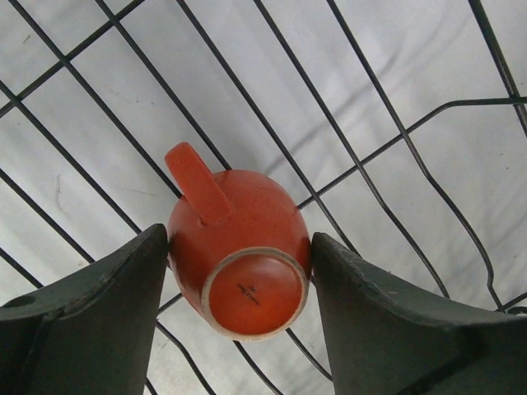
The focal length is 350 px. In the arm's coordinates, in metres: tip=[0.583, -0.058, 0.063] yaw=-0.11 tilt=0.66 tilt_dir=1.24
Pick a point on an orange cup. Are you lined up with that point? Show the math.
Orange cup: at (240, 246)
Spot straight below the gripper: (237, 241)
Error right in the picture ≈ -0.004 m
Error up in the picture ≈ 0.011 m
Picture right, in the arm's axes = (cos(yaw), sin(yaw)) = (cos(-0.11), sin(-0.11)) = (0.994, -0.110)
Picture up, in the arm's axes = (-sin(yaw), cos(yaw)) = (0.110, 0.994)
Move = error right × picture right + error up × picture up = -0.004 × (0.994, -0.110) + 0.011 × (0.110, 0.994) = (-0.003, 0.011) m
Target = tip + move = (0.583, -0.058) + (-0.003, 0.011) = (0.580, -0.047) m
Length of the move = √((-0.003)² + 0.011²) = 0.011 m
Lined up (within 0.02 m)? 0.011 < 0.02, so yes
